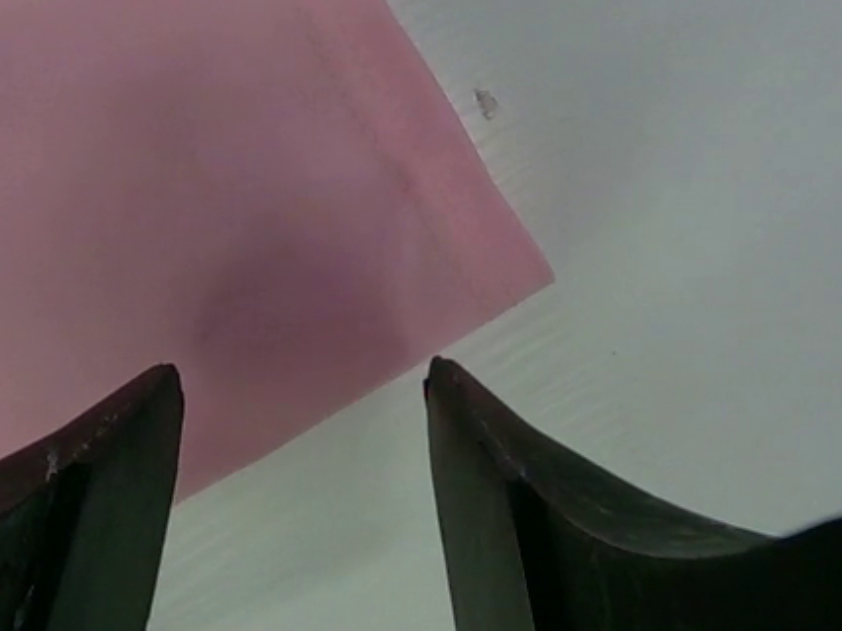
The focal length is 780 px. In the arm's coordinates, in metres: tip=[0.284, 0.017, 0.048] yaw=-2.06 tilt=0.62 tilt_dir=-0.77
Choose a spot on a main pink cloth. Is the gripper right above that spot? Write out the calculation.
Main pink cloth: at (71, 107)
Where the gripper would land: (286, 339)
Offset right in the image ≈ -0.040 m
Offset up in the image ≈ 0.051 m
Image right, in the arm's axes = (cos(yaw), sin(yaw)) = (cos(-2.06), sin(-2.06)) = (-0.470, -0.883)
Image up, in the arm's axes = (-sin(yaw), cos(yaw)) = (0.883, -0.470)
Move = offset right · image right + offset up · image up = -0.040 · (-0.470, -0.883) + 0.051 · (0.883, -0.470) = (0.064, 0.011) m
New position = tip + move = (0.284, 0.017) + (0.064, 0.011) = (0.348, 0.028) m
Distance to move = √(0.064² + 0.011²) = 0.065 m
Lined up (within 0.02 m)? 0.065 ≥ 0.02, so no
